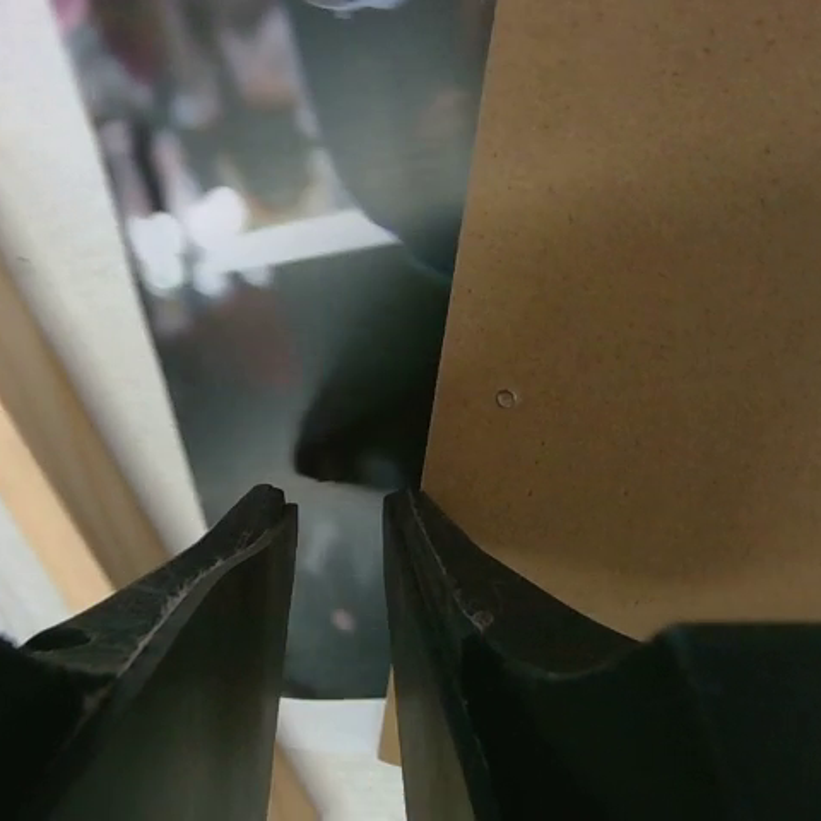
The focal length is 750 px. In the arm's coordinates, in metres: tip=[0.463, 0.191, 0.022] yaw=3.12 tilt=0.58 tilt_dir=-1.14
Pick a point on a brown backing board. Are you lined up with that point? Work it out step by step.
Brown backing board: pixel (763, 308)
Spot straight below the gripper: (349, 481)
Gap right in the image ≈ 0.072 m
Gap up in the image ≈ 0.042 m
Image right, in the arm's axes = (cos(yaw), sin(yaw)) = (cos(3.12), sin(3.12)) = (-1.000, 0.022)
Image up, in the arm's axes = (-sin(yaw), cos(yaw)) = (-0.022, -1.000)
Move = gap right · image right + gap up · image up = 0.072 · (-1.000, 0.022) + 0.042 · (-0.022, -1.000) = (-0.073, -0.040) m
Goal = tip + move = (0.463, 0.191) + (-0.073, -0.040) = (0.390, 0.151) m
Distance to move = √((-0.073)² + (-0.040)²) = 0.083 m
Lined up (within 0.02 m)? 0.083 ≥ 0.02, so no
